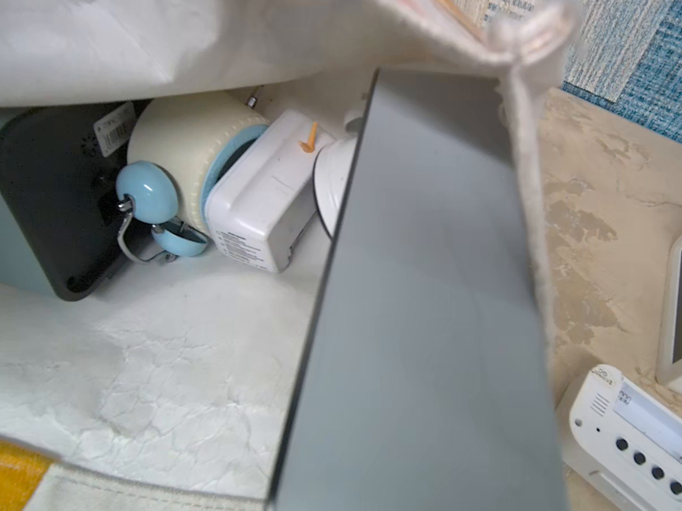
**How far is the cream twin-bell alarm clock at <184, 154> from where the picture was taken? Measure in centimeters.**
23.8 centimeters.

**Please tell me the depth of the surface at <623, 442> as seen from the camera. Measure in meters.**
0.184 meters.

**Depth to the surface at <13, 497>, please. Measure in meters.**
0.204 meters.

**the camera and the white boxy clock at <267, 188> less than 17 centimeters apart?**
No.

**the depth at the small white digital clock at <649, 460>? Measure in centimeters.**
17.6 centimeters.

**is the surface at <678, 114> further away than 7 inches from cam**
Yes.

